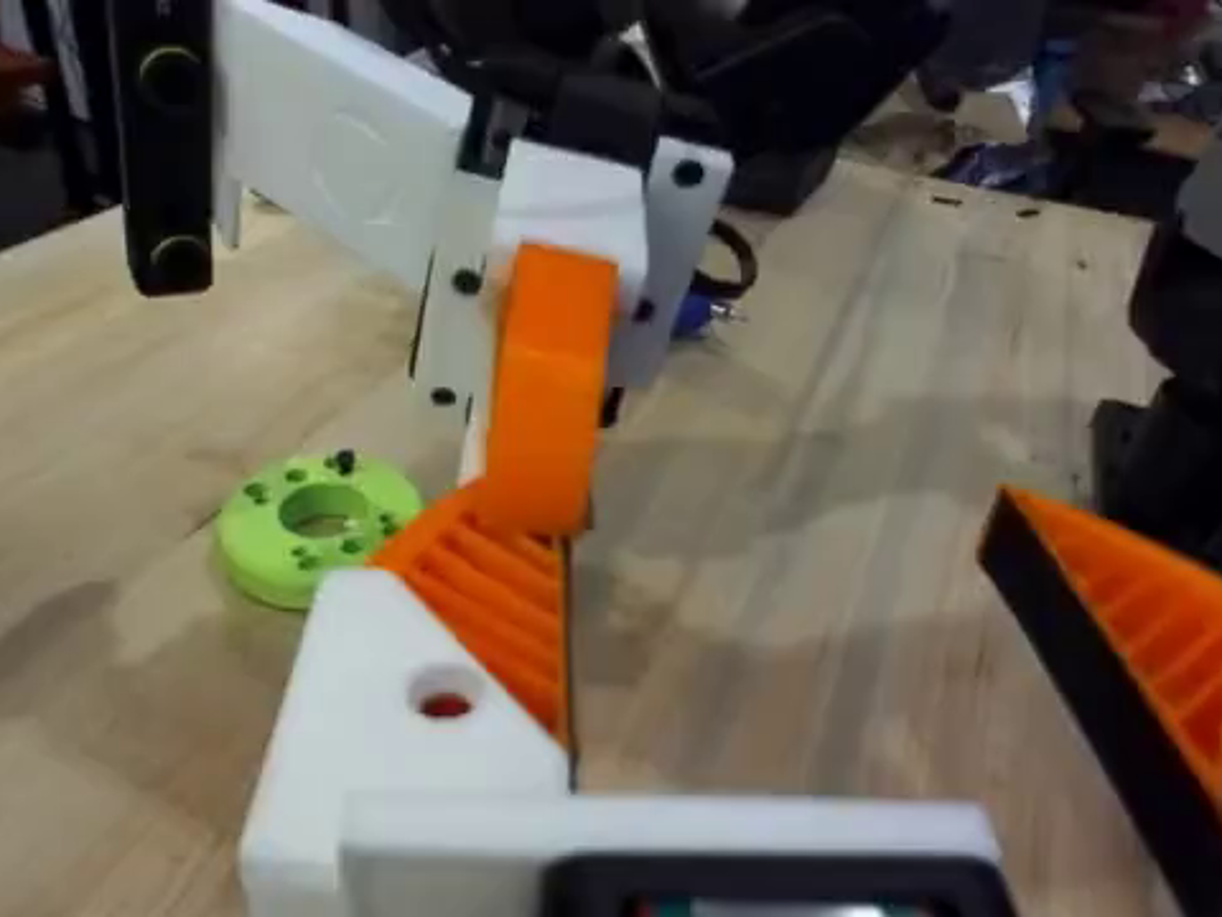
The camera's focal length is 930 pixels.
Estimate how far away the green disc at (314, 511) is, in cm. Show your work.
Physical size ~ 8.6 cm
Endpoints: (232, 579), (376, 461)
Size in the image = sqrt((376 - 232)**2 + (579 - 461)**2) = 186 px
Distance = focal length * physical size / size in the image = 930 * 8.6 / 186 = 43.0 cm
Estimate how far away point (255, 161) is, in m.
0.29
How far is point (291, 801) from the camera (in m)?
0.12
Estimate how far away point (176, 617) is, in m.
0.38
